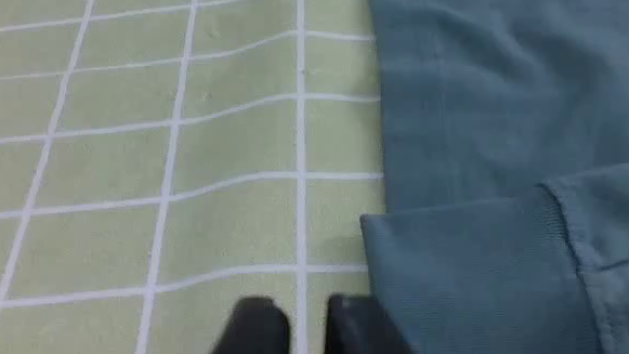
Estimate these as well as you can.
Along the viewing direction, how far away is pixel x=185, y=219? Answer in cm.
31.6 centimeters
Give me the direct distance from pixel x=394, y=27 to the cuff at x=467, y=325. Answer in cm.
14.6 centimeters
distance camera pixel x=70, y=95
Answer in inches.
14.7 inches
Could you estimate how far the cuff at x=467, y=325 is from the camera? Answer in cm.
27.2 centimeters
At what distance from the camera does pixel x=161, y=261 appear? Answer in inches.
11.9 inches
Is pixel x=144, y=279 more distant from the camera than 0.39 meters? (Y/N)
N
